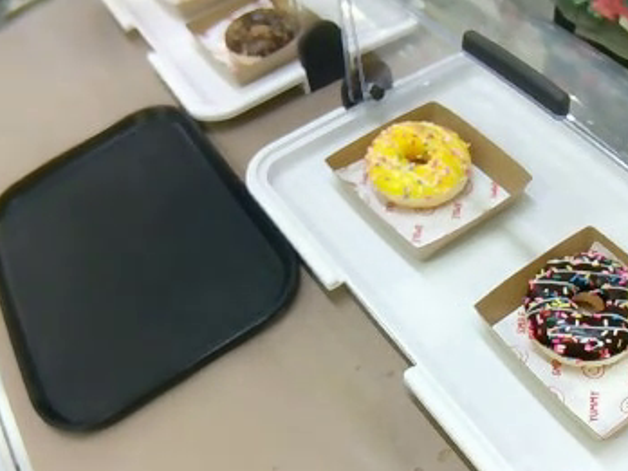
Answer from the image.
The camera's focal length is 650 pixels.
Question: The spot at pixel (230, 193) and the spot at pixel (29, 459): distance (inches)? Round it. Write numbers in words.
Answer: Twelve inches.

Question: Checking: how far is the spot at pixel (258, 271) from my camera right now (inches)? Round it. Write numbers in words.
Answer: Twenty-three inches.

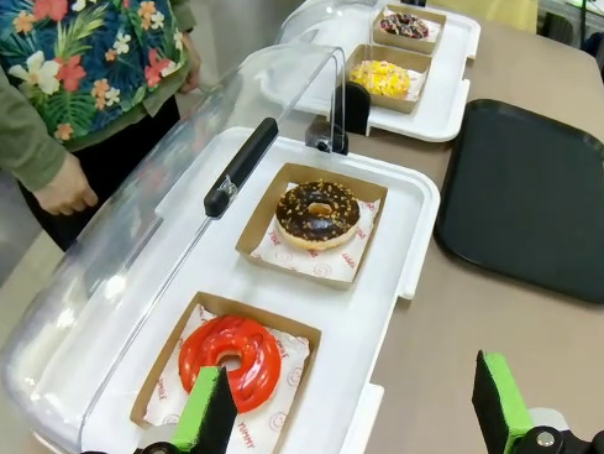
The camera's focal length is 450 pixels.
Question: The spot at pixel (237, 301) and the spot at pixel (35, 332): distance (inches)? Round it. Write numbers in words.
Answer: Eight inches.

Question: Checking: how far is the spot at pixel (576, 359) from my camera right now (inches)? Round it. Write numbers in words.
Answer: Sixteen inches.

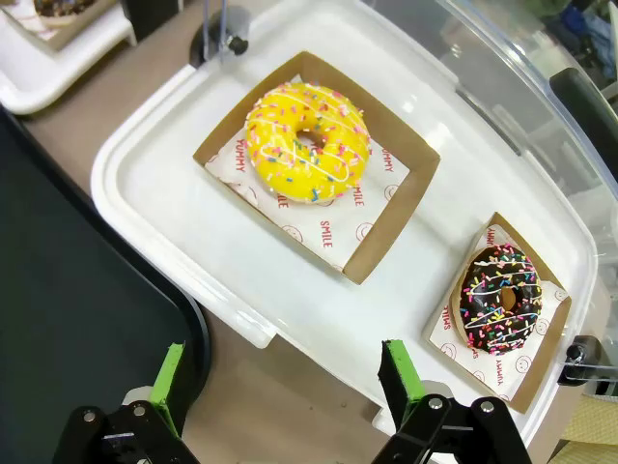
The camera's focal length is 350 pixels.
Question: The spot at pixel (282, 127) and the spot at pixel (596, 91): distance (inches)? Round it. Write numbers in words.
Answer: Seven inches.

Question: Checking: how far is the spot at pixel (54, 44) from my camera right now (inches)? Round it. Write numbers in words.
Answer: Nine inches.

